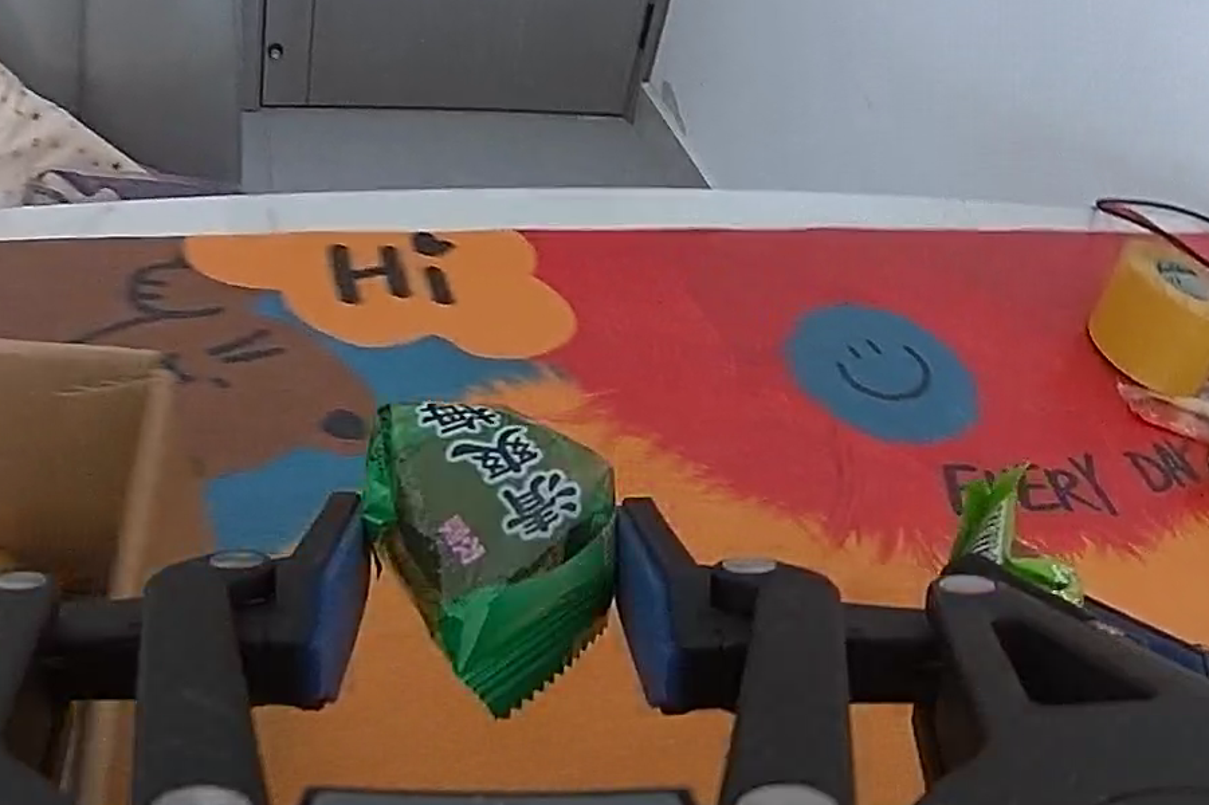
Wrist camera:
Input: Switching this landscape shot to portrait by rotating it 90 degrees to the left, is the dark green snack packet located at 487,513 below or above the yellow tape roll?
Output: below
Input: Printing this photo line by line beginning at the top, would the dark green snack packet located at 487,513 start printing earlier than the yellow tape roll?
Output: no
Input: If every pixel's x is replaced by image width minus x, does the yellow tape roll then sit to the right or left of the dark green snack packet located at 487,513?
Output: left
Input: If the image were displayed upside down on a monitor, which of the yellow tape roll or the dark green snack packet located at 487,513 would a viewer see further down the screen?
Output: the yellow tape roll
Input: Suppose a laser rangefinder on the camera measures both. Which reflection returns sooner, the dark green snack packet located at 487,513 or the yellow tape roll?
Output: the dark green snack packet
